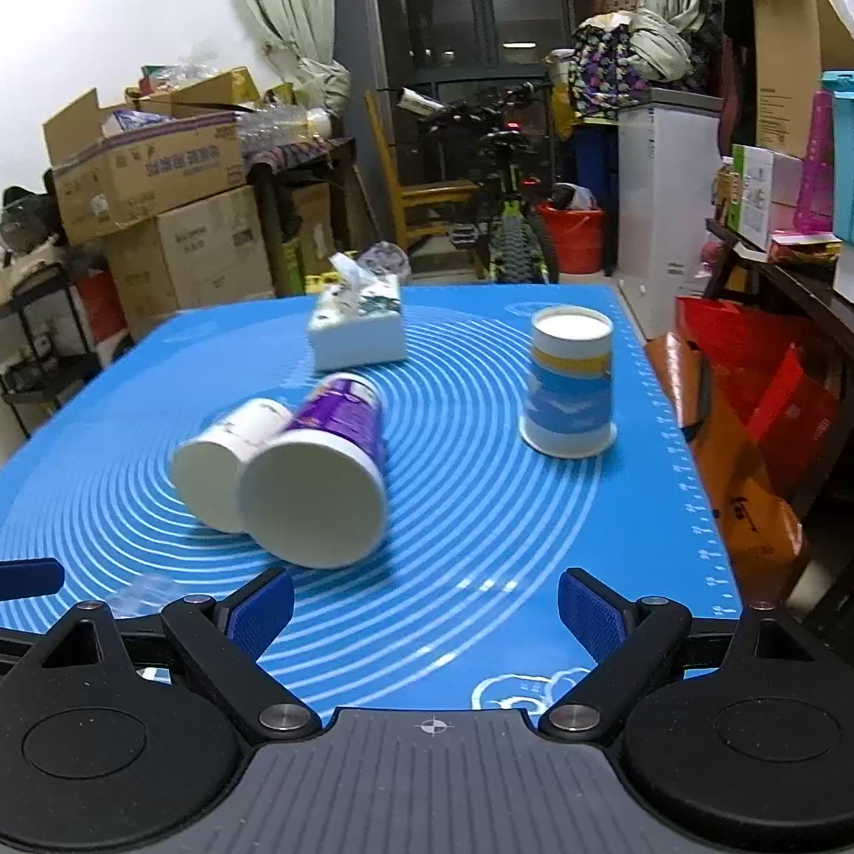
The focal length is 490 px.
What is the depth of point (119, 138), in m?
0.73
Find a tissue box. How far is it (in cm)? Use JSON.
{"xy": [349, 336], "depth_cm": 44.2}
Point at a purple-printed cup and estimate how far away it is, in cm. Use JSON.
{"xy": [312, 496], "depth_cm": 24.0}
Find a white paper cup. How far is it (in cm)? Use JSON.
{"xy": [567, 413], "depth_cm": 30.6}
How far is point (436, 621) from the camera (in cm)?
23.2
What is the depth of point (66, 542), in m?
0.30
